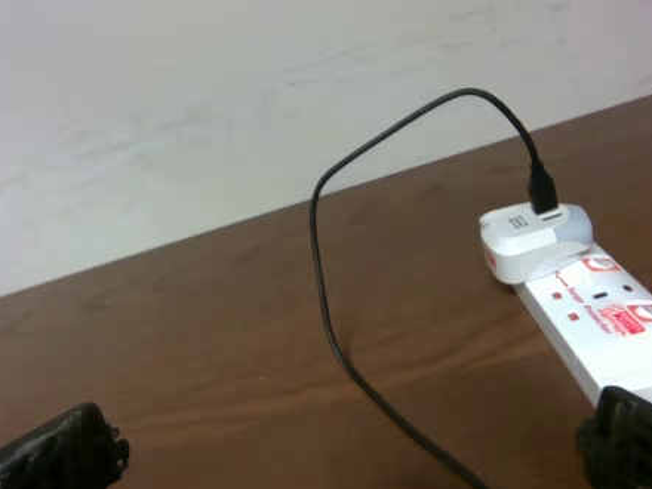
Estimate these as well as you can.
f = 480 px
Along the gripper's pointing direction, would the narrow white power-strip socket @ (609,317) lie beyond a 30 cm advance?
a: Yes
b: No
Answer: b
Looking at the gripper, is the narrow white power-strip socket @ (609,317) off to its left or its right?
a: left
b: right
Answer: b
